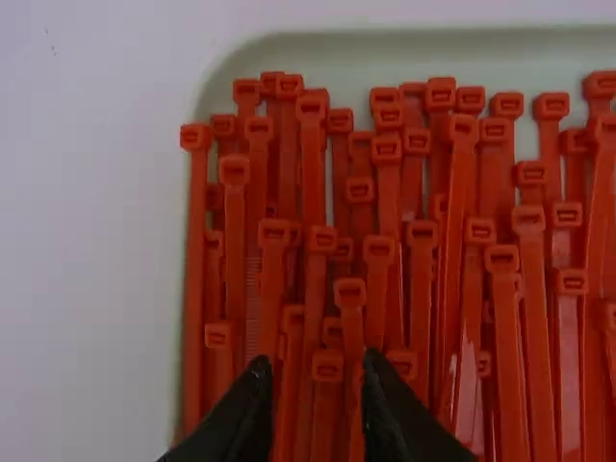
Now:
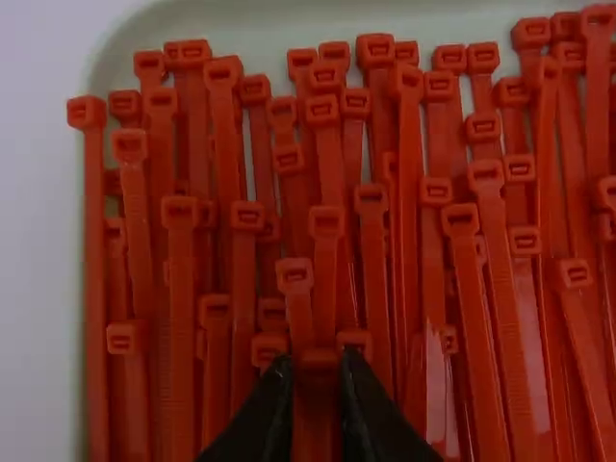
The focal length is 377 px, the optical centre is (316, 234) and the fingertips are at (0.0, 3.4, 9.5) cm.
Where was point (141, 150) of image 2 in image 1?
[244, 176]
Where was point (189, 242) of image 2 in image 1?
[279, 260]
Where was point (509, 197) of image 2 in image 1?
[557, 240]
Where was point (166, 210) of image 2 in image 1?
[263, 232]
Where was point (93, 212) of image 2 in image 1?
[197, 225]
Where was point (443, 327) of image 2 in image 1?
[478, 352]
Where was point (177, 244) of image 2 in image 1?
[269, 262]
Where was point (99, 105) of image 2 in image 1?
[208, 131]
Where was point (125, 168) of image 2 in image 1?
[229, 191]
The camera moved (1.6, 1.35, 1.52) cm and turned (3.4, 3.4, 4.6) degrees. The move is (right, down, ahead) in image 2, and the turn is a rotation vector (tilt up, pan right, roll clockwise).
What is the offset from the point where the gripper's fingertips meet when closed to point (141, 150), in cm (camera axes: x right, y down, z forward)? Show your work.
In image 1: (244, 176)
Lens distortion: small
Without the rotation = (244, 176) rotated by (-3.4, -3.4, -4.6) degrees = (218, 205)
Parallax in x = 218 - 141 = 77 px
Pixels from centre = 218 - 316 = -98 px
Depth = (focal length * move right - pixels from centre * move ahead) / parallax = (377 * 1.6 - (-98) * 1.52) / 77 = (603.2 - (-148.96)) / 77 = 752.16 / 77 = 9.8 cm
Right of the camera = (x - centre x) * depth / focal length = (141 - 316) * 9.8 / 377 = -4.5 cm
Down from the camera = (y - centre y) * depth / focal length = (150 - 234) * 9.8 / 377 = -2.2 cm
From the fingertips = (right, down, depth) - fingertips = (-4.5, -2.2, 9.8) - (0.0, 3.4, 9.5) = (-4.5, -5.6, 0.3) cm
Between the fingers? no
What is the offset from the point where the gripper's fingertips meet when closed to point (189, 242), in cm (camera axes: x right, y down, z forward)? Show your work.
In image 1: (279, 260)
Lens distortion: small
Without the rotation = (279, 260) rotated by (-3.4, -3.4, -4.6) degrees = (259, 287)
Parallax in x = 259 - 189 = 70 px
Pixels from centre = 259 - 316 = -57 px
Depth = (focal length * move right - pixels from centre * move ahead) / parallax = (377 * 1.6 - (-57) * 1.52) / 70 = (603.2 - (-86.64)) / 70 = 689.84 / 70 = 9.9 cm
Right of the camera = (x - centre x) * depth / focal length = (189 - 316) * 9.9 / 377 = -3.3 cm
Down from the camera = (y - centre y) * depth / focal length = (242 - 234) * 9.9 / 377 = 0.2 cm
From the fingertips = (right, down, depth) - fingertips = (-3.3, 0.2, 9.9) - (0.0, 3.4, 9.5) = (-3.3, -3.2, 0.4) cm
Between the fingers? no
